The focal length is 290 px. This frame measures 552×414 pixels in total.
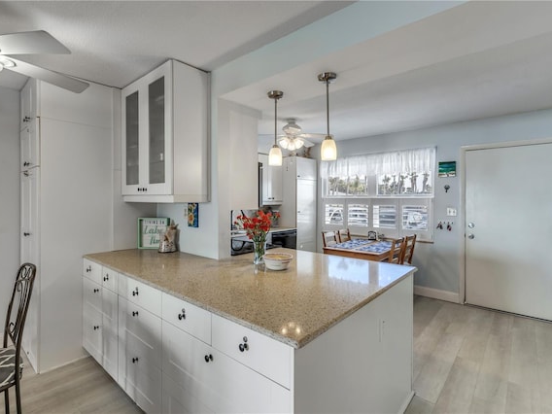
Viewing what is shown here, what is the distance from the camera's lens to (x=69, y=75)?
2.38 metres

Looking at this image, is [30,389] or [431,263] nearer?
[30,389]

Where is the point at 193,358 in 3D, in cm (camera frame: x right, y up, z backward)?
(-41, -76, -146)

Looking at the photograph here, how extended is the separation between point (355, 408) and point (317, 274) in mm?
739

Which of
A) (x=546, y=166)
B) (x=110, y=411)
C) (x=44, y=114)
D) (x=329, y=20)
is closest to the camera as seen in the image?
(x=329, y=20)

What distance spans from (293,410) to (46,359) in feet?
7.87

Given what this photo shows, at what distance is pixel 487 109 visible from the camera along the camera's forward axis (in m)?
3.21

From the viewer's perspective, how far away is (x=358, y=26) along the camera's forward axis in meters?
1.49

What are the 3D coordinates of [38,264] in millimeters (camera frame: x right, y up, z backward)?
(-1895, -462, -2356)

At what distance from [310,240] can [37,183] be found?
12.4 ft

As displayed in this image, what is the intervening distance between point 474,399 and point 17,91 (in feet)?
15.1

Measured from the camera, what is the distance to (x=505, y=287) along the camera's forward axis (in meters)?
3.47

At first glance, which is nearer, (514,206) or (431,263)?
(514,206)

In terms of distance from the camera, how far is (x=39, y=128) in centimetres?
233

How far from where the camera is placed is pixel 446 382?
2.20 metres

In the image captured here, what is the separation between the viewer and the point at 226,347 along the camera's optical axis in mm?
1290

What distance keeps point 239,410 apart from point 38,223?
218cm

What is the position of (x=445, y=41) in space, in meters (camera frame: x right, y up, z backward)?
(0.87, 0.85, -1.46)

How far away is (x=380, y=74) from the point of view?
1.86m

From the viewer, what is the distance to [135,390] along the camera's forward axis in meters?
1.88

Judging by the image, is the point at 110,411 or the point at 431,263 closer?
the point at 110,411

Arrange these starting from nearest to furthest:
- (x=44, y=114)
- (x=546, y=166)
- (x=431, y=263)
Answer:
1. (x=44, y=114)
2. (x=546, y=166)
3. (x=431, y=263)

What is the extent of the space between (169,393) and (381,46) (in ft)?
7.21
